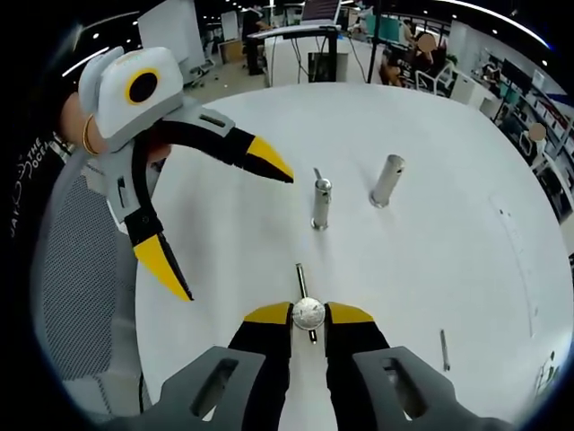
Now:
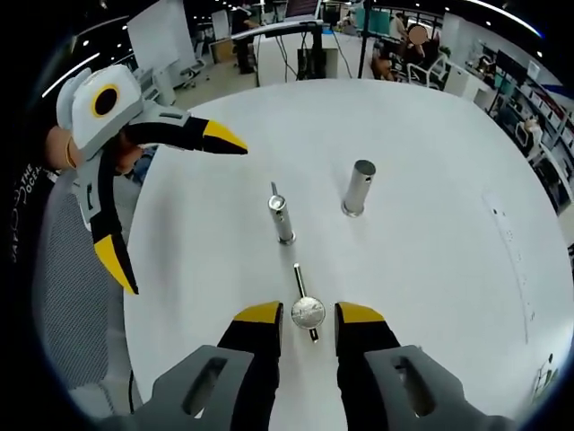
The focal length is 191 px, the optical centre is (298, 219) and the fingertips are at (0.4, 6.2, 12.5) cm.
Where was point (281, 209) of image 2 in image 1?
[327, 191]
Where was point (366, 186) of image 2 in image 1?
[396, 178]
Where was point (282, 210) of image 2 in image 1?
[328, 192]
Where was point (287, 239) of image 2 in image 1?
[321, 224]
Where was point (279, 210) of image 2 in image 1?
[325, 192]
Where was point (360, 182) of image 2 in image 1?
[392, 174]
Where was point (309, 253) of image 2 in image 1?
[342, 240]
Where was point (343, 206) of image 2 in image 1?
[370, 197]
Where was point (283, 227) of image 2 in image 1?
[323, 211]
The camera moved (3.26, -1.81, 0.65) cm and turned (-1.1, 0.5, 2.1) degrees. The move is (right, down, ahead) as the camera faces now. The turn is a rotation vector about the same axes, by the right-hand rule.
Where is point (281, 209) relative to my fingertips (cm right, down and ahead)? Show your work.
Match in image 1: (327, 191)
Lens distortion: small
With the camera's turn undone = (327, 191) rotated by (1.1, -0.5, -2.1) degrees = (324, 186)
Disparity in x = 324 − 281 = 43 px
Pixels from centre = 324 − 298 = 26 px
Depth = (focal length × move right − pixels from centre × move ahead) / disparity = (191 × 3.26 − 26 × 0.65) / 43 = (622.66 − 16.9) / 43 = 605.76 / 43 = 14.1 cm
Right of the camera = (x − centre x) × depth / focal length = (281 − 298) × 14.1 / 191 = -1.3 cm
Down from the camera = (y − centre y) × depth / focal length = (209 − 219) × 14.1 / 191 = -0.7 cm
Offset = (right, down, depth) − fingertips = (-1.3, -0.7, 14.1) − (0.4, 6.2, 12.5) = (-1.7, -6.9, 1.6) cm
Between the fingers? no
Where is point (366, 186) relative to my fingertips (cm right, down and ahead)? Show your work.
Match in image 1: (396, 178)
Lens distortion: too large to triangulate
Depth by eye ≈ 16.2 cm
Right of the camera ≈ 6.1 cm
Down from the camera ≈ -3.0 cm
Offset = (right, down, depth) − fingertips = (6.1, -3.0, 16.2) − (0.4, 6.2, 12.5) = (5.7, -9.2, 3.7) cm
Between the fingers? no
